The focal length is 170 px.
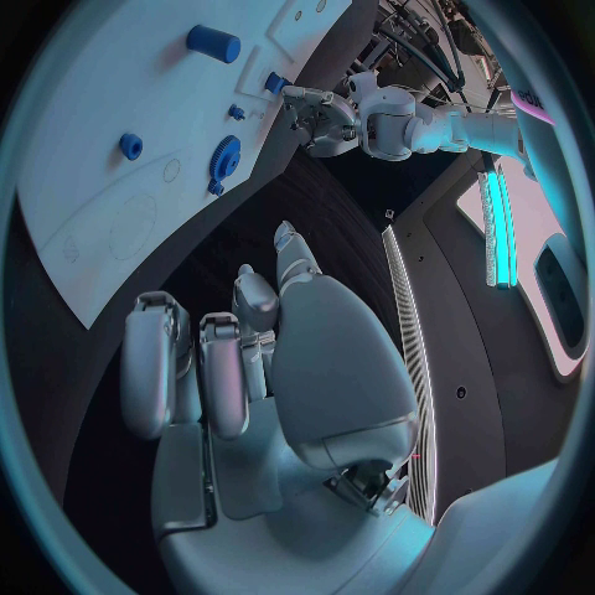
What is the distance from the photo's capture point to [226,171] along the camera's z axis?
8.39 inches

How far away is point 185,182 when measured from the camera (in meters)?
0.168

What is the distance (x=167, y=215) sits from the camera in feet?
0.551

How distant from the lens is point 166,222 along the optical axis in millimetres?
174

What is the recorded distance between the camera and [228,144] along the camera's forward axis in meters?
0.188

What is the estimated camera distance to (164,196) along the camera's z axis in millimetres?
145

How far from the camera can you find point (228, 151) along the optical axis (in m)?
0.197

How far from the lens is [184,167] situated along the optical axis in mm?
150
